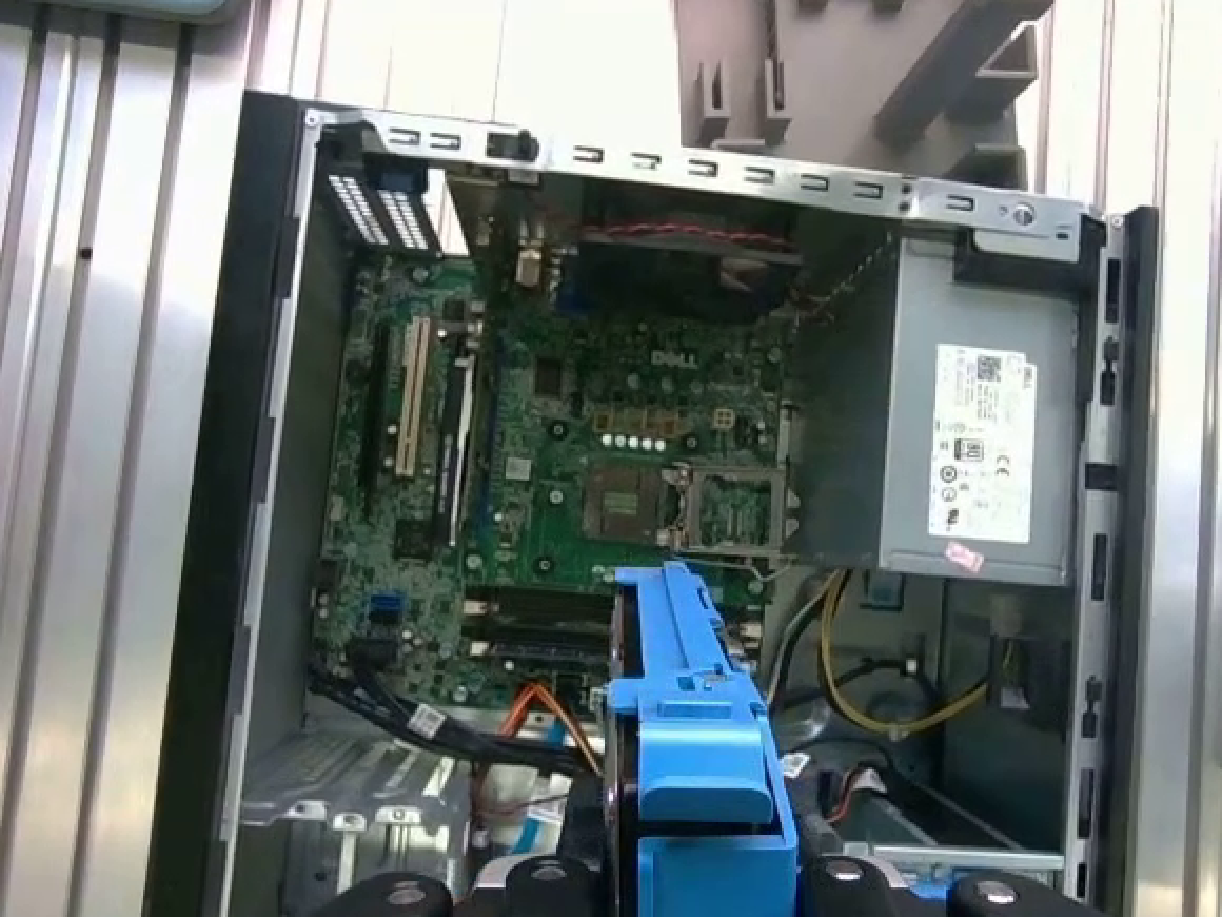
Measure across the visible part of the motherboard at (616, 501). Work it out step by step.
Actual span ≈ 24.7 cm
Edges: (334, 467), (787, 522)
Apparent span = √((787 − 334)² + (522 − 467)²) = 456 px
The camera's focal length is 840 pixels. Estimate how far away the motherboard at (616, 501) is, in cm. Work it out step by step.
Depth = focal length × actual span ÷ apparent span = 840 × 24.7 ÷ 456 = 45.5 cm
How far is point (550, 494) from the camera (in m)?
0.46
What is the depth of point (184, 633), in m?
0.29
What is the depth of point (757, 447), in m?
0.47
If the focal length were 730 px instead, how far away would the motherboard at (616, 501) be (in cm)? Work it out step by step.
Depth = focal length × actual span ÷ apparent span = 730 × 24.7 ÷ 456 = 39.5 cm
